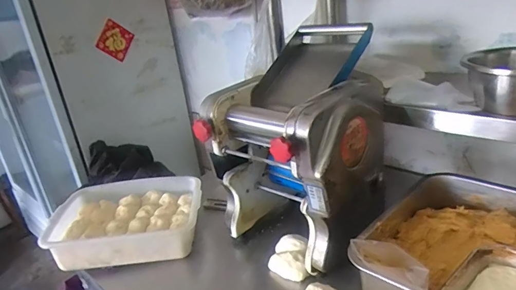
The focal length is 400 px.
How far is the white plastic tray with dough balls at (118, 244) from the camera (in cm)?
99.4
